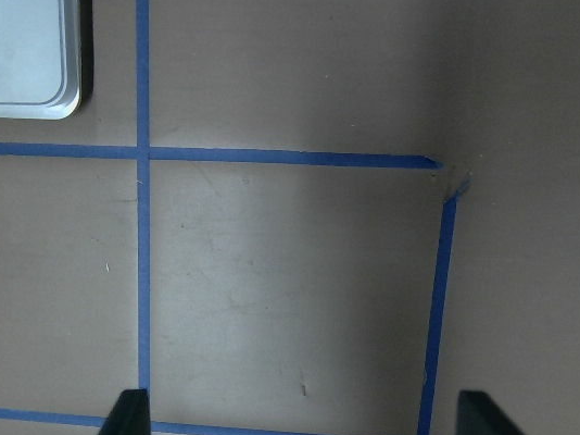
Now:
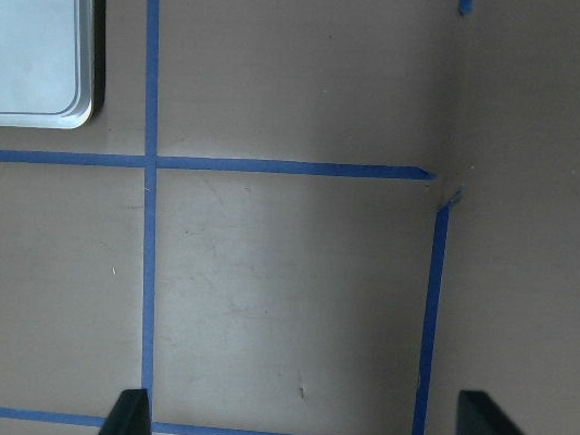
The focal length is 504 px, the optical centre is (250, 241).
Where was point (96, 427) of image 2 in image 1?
[94, 428]
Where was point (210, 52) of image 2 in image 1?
[203, 36]
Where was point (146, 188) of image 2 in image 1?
[139, 181]
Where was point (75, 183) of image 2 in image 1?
[65, 176]
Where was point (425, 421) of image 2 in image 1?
[431, 418]
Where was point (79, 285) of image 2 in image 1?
[72, 282]
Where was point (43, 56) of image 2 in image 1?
[27, 42]
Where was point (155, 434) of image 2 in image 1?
[154, 433]
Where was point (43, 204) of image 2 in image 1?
[32, 199]
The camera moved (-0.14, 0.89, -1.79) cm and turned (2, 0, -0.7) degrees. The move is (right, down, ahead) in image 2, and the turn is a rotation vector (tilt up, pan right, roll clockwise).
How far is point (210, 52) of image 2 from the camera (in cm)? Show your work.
Same point in image 1: (203, 36)
Lens distortion: small
Corrected for the turn = (203, 36) rotated by (-2, 0, 0.7) degrees = (206, 56)
Shift in x = 206 - 210 = -4 px, too small to triangulate
Depth ≈ 40.3 cm
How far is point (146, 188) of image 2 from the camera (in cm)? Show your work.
Same point in image 1: (139, 181)
Lens distortion: small
Corrected for the turn = (139, 181) rotated by (-2, 0, 0.7) degrees = (140, 197)
Shift in y = 197 - 188 = 9 px, too small to triangulate
Depth ≈ 42.4 cm
